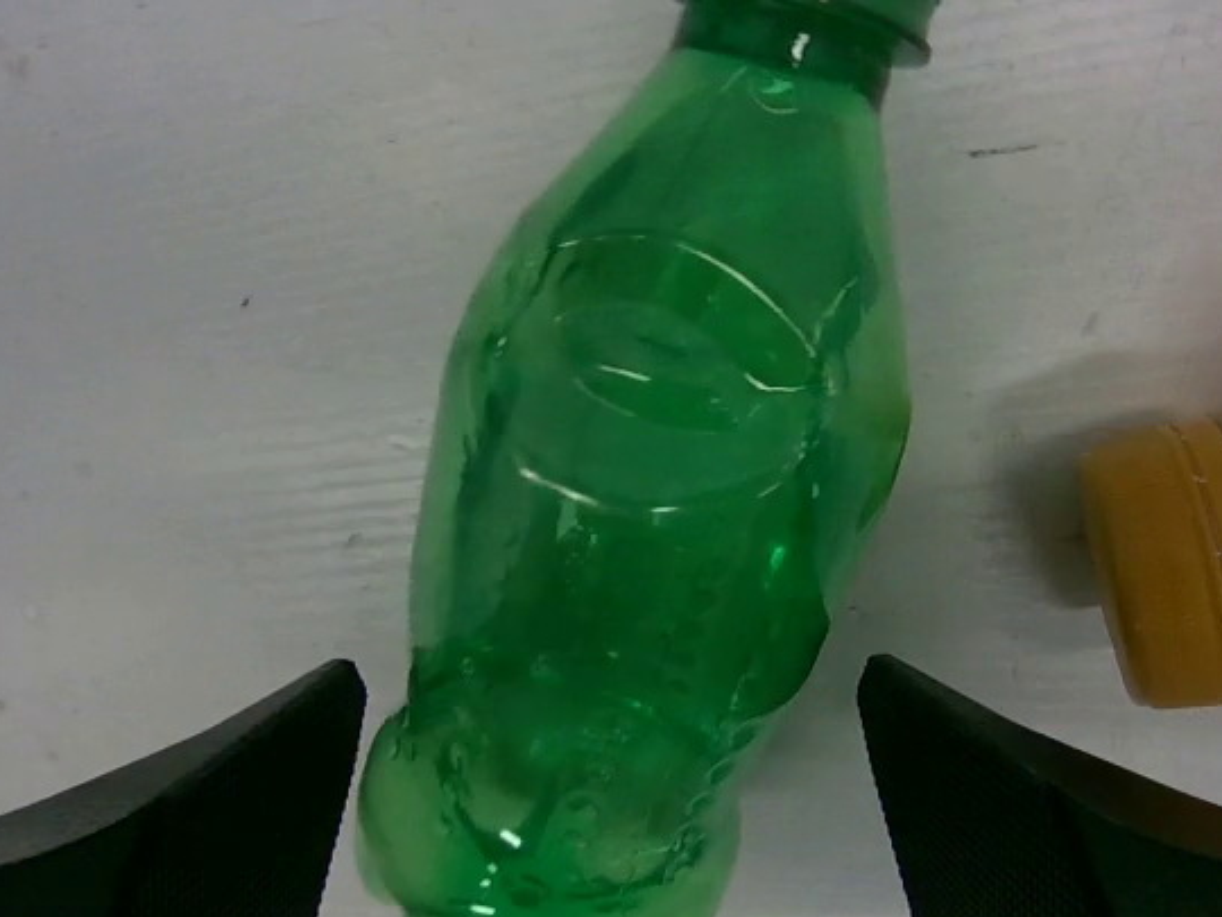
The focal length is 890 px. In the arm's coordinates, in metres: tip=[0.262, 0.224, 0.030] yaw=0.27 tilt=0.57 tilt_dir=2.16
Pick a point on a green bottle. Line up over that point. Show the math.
Green bottle: at (648, 567)
Spot straight below the gripper: (611, 664)
Error right in the image ≈ 0.011 m
Error up in the image ≈ 0.030 m
Image right, in the arm's axes = (cos(yaw), sin(yaw)) = (cos(0.27), sin(0.27)) = (0.964, 0.267)
Image up, in the arm's axes = (-sin(yaw), cos(yaw)) = (-0.267, 0.964)
Move = error right × image right + error up × image up = 0.011 × (0.964, 0.267) + 0.030 × (-0.267, 0.964) = (0.003, 0.032) m
Target = tip + move = (0.262, 0.224) + (0.003, 0.032) = (0.265, 0.256) m
Distance to move = √(0.003² + 0.032²) = 0.032 m
Lined up already (within 0.02 m)? 0.032 ≥ 0.02, so no
